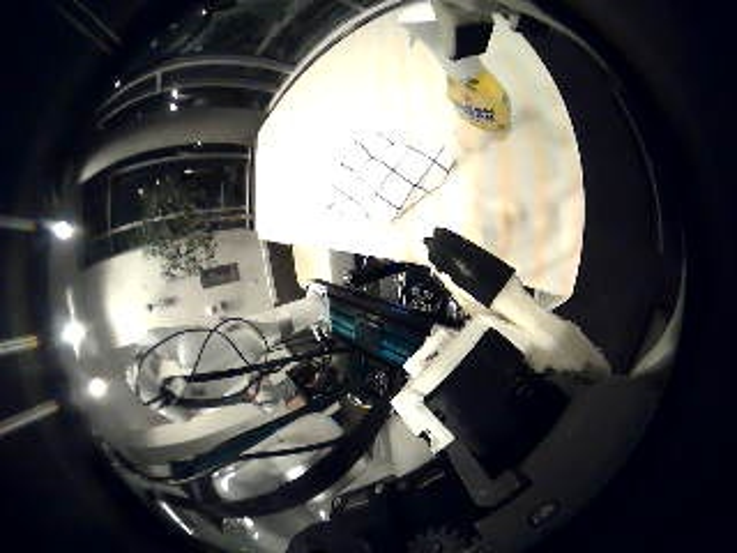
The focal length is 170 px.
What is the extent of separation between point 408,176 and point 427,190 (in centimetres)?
4.4

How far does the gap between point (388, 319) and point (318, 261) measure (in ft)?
3.829

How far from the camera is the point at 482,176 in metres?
0.257

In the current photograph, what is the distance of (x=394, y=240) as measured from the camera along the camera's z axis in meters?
0.420

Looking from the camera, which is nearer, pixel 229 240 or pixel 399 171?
pixel 399 171

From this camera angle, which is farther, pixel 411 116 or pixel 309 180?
pixel 309 180

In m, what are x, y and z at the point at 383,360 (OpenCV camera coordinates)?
(0.046, 0.237, 0.434)

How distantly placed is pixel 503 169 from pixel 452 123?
142mm

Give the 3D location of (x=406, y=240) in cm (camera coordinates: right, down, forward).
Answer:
(9.3, -7.1, 39.8)

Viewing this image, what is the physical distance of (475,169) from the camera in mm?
262

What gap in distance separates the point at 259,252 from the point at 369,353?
3124 millimetres

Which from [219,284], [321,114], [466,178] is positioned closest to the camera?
[466,178]

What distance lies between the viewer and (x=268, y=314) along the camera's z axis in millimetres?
469

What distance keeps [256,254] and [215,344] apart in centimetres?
305.9

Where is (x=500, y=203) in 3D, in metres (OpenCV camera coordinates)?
(0.235, -0.118, 0.247)

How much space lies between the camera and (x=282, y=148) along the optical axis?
79.4 centimetres

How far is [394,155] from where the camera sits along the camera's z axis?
0.302 meters

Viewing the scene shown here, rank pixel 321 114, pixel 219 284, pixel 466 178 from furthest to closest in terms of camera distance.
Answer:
pixel 219 284 > pixel 321 114 > pixel 466 178

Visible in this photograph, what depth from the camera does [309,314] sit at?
21.20 inches

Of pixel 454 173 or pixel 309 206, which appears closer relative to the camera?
pixel 454 173

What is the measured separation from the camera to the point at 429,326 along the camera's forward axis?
0.345 m

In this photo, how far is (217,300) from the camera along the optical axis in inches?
94.33

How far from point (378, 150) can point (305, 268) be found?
1.482 m
